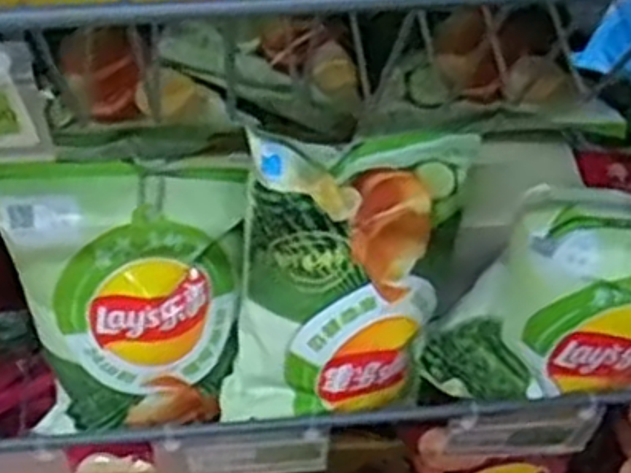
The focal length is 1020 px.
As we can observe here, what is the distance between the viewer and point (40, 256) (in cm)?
54.8

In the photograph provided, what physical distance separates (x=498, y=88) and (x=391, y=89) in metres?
0.07

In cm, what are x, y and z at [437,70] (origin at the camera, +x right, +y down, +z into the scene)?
(7.5, -10.2, 64.0)

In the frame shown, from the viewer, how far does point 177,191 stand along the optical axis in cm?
56.8

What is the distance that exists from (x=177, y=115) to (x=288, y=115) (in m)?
0.07

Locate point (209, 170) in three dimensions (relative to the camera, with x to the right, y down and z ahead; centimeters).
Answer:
(-6.0, -3.7, 57.5)

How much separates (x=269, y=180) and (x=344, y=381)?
0.411 ft

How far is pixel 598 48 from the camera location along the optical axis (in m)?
0.44

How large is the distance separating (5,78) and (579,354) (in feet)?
1.17

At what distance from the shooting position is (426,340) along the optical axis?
2.080 ft

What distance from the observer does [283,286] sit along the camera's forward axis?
0.56 metres

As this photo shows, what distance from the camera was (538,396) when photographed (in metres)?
0.58

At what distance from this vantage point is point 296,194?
1.740 feet

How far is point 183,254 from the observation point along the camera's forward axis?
0.56 meters

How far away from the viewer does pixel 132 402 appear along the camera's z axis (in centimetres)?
59.7

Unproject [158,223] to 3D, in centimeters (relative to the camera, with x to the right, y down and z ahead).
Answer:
(-8.6, -0.7, 55.5)

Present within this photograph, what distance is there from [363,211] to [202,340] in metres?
0.12
